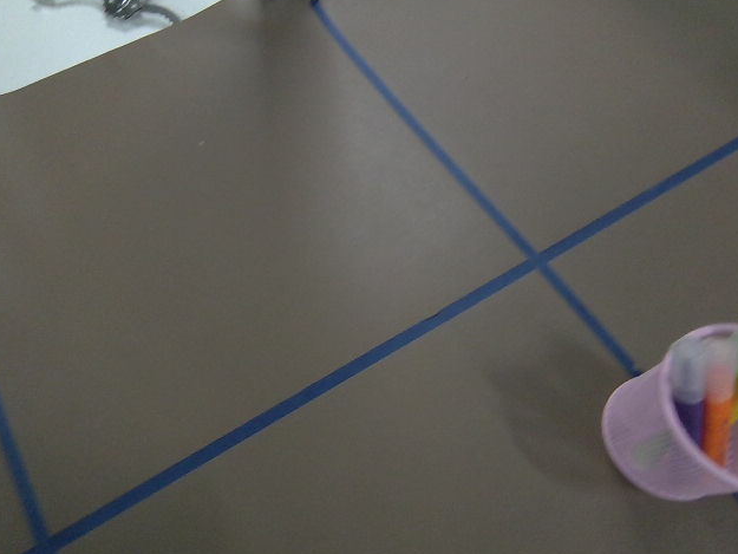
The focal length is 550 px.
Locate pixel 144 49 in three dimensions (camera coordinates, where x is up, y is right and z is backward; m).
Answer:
(0.232, -0.228, -0.556)

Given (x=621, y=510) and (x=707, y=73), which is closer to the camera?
(x=621, y=510)

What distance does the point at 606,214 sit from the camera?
47.0 centimetres

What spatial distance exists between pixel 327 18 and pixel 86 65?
0.820 feet

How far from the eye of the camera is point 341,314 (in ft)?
1.362

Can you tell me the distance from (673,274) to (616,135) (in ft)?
0.499

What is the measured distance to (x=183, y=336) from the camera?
403 millimetres

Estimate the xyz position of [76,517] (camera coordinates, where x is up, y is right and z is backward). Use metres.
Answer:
(-0.151, -0.184, -0.342)

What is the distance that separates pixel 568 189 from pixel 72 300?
0.417 metres

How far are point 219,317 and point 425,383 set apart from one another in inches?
6.34

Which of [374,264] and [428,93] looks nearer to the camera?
[374,264]

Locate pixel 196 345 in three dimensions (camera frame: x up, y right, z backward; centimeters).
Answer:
(-5.0, -12.6, -40.0)

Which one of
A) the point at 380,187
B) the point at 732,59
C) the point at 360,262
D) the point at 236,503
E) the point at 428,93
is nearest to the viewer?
the point at 236,503

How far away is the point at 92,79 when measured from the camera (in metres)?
0.533

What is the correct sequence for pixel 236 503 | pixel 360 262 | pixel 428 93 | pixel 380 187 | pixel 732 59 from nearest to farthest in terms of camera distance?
pixel 236 503 → pixel 360 262 → pixel 380 187 → pixel 428 93 → pixel 732 59

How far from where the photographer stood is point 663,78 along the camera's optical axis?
0.559 metres

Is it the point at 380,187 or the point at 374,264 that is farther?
the point at 380,187

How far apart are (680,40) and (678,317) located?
34.6cm

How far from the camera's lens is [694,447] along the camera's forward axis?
0.302 metres

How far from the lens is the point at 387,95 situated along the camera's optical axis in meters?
0.534

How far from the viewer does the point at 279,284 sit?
0.427m

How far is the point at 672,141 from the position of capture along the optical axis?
0.516m

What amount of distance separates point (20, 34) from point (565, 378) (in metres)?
0.791
